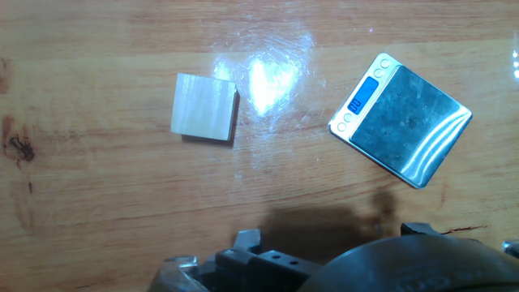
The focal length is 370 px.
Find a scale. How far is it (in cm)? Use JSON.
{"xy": [399, 120], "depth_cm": 41.3}
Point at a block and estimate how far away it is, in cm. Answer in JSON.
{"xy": [206, 96], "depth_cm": 37.3}
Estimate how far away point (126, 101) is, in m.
0.43
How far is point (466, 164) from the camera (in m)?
0.43
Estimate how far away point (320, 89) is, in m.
0.43
